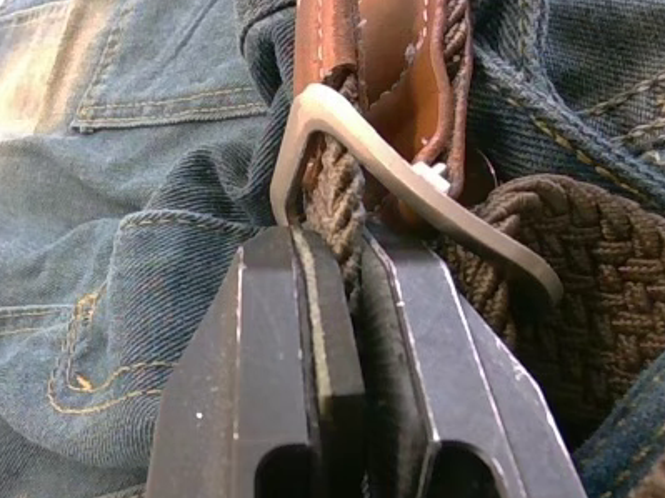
> Answer this for the image: the braided belt at (614, 290) closer to the camera than point (14, 247)?
Yes.
> Can you tell me which is farther away, point (57, 307) or point (37, 160)?
Point (37, 160).
> Point (105, 10) — depth? (Unit: cm)
About 29.8 cm.
> Measure point (105, 10) to the braided belt at (614, 290), straight line. (Unit: cm)
About 27.9 cm.
> I need the actual distance from point (584, 350) to point (37, 160), not the on-screen one. (Unit: cm)
About 25.0 cm.
